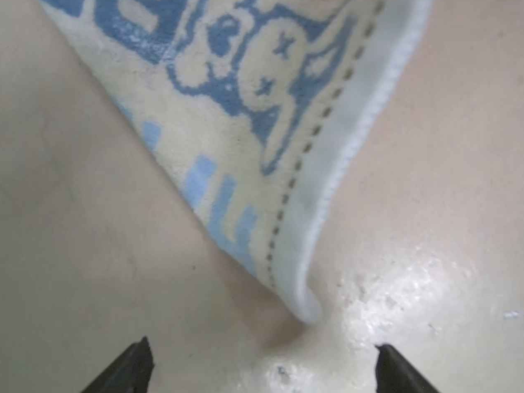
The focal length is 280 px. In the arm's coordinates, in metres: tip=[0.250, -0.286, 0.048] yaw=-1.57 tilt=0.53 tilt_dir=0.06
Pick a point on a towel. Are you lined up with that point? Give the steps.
Towel: pixel (248, 61)
Spot straight below the gripper: (263, 325)
Error right in the picture ≈ -0.006 m
Error up in the picture ≈ 0.114 m
Picture right, in the arm's axes = (cos(yaw), sin(yaw)) = (cos(-1.57), sin(-1.57)) = (0.001, -1.000)
Picture up, in the arm's axes = (-sin(yaw), cos(yaw)) = (1.000, 0.001)
Move = error right · picture right + error up · picture up = -0.006 · (0.001, -1.000) + 0.114 · (1.000, 0.001) = (0.114, 0.006) m
Target = tip + move = (0.250, -0.286) + (0.114, 0.006) = (0.364, -0.280) m
Length of the move = √(0.114² + 0.006²) = 0.114 m
Lined up (within 0.02 m)? 0.114 ≥ 0.02, so no
